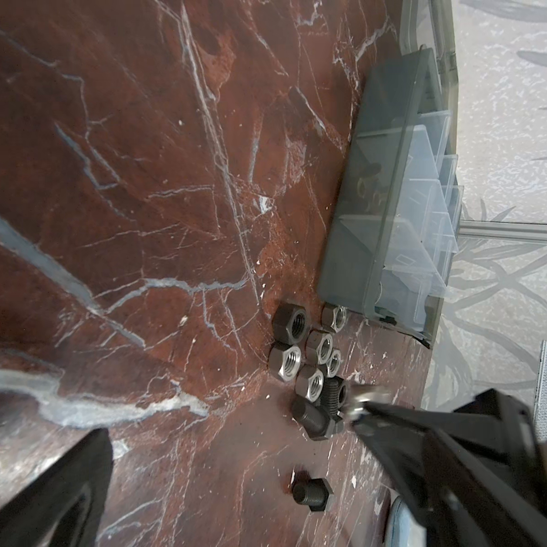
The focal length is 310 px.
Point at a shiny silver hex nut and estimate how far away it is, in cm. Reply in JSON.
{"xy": [318, 346], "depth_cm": 24.4}
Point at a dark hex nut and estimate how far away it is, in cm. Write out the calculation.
Position in the image: (291, 322)
Edges: (284, 343), (297, 305)
Apparent size = sqrt((297 - 284)**2 + (343 - 305)**2) = 40 px
Actual size ~ 2.5 cm
Depth = focal length * actual size / apparent size = 310 * 2.5 / 40 = 19.4 cm
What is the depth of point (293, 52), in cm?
18.5
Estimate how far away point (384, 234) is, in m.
0.216
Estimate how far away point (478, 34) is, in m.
0.431
